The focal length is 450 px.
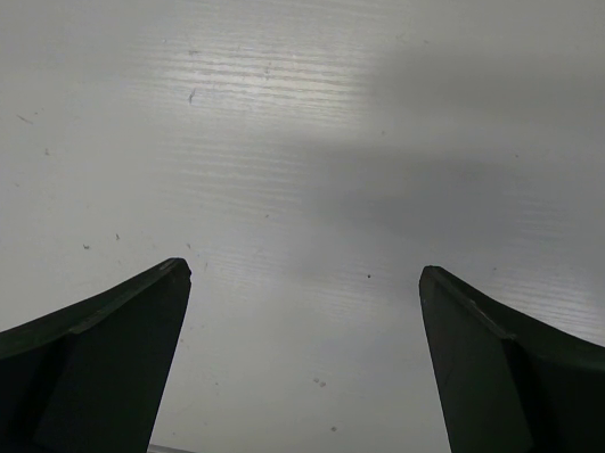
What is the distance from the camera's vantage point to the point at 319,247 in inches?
11.39

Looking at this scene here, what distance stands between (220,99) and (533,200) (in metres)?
0.198

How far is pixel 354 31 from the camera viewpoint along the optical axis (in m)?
0.251

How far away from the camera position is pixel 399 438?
0.320 m

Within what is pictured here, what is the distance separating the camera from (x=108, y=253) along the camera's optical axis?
0.315m

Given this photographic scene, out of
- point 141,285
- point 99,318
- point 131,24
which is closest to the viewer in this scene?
point 99,318

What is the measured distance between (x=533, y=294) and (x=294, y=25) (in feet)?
0.718

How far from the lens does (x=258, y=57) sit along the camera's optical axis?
0.263 meters

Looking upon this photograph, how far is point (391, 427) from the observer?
31.8 centimetres

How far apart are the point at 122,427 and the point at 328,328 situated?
0.689 feet

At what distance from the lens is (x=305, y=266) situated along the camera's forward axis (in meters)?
0.295

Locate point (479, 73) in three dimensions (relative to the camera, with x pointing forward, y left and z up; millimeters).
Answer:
(246, -99, 86)

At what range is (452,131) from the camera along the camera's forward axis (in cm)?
25.7

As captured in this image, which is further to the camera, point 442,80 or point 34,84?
point 34,84

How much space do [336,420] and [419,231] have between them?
15.3 centimetres

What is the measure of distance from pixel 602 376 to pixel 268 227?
0.808 ft

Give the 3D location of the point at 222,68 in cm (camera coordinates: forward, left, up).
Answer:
(26.8, 4.8, 9.4)

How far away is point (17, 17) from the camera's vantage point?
280mm

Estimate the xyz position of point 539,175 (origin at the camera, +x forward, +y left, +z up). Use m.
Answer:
(0.255, -0.139, 0.030)

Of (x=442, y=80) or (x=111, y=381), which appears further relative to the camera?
(x=442, y=80)

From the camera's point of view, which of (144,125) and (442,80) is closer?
(442,80)

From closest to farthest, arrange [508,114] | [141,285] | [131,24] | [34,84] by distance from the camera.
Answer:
[141,285] < [508,114] < [131,24] < [34,84]

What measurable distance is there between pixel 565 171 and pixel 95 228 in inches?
11.93
